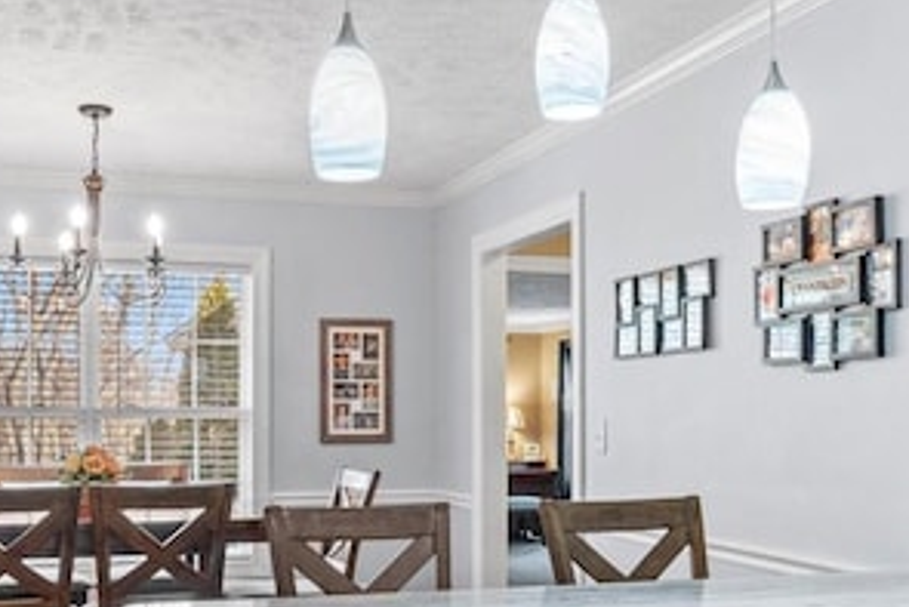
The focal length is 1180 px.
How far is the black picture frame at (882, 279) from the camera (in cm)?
282.0
